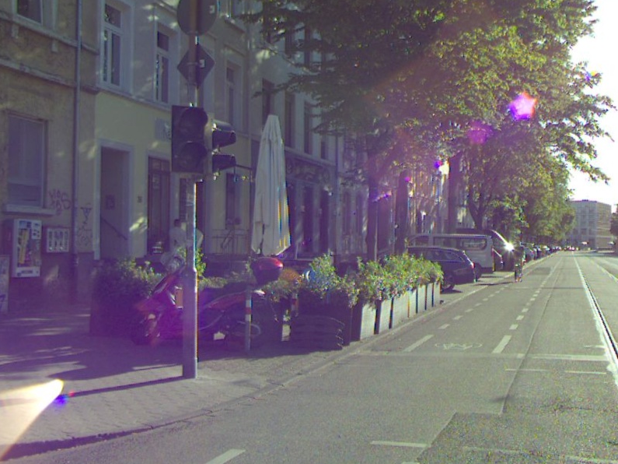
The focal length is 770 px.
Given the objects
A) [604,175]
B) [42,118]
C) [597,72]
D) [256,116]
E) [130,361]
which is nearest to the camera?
[130,361]

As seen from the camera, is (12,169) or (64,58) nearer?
(12,169)

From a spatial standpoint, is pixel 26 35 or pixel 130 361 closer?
pixel 130 361

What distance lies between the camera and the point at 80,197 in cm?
1629

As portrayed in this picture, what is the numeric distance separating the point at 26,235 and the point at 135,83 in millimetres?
5635

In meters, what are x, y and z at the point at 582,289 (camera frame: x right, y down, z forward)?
(8.79, 1.76, 24.38)

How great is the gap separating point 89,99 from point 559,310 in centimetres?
1126

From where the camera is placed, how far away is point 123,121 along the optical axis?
18.0 metres

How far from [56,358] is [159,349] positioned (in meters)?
1.36

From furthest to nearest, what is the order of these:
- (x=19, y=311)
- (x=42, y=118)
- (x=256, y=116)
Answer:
(x=256, y=116) → (x=42, y=118) → (x=19, y=311)

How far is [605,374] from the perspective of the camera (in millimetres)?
8941

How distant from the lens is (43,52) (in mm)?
15095

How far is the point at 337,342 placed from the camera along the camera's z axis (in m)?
11.9

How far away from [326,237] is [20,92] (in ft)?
64.5

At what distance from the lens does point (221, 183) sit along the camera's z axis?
22970 mm

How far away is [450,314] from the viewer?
17128 millimetres

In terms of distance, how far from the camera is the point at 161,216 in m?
20.3

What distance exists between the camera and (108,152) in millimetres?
18388

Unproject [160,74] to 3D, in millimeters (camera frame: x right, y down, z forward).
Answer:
(-3944, -4035, 20421)

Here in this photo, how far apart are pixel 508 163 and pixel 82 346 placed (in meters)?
39.4

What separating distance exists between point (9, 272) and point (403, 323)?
7540mm

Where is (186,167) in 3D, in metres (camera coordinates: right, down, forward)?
(-1.39, -0.70, 8.73)

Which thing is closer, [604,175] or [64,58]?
[64,58]
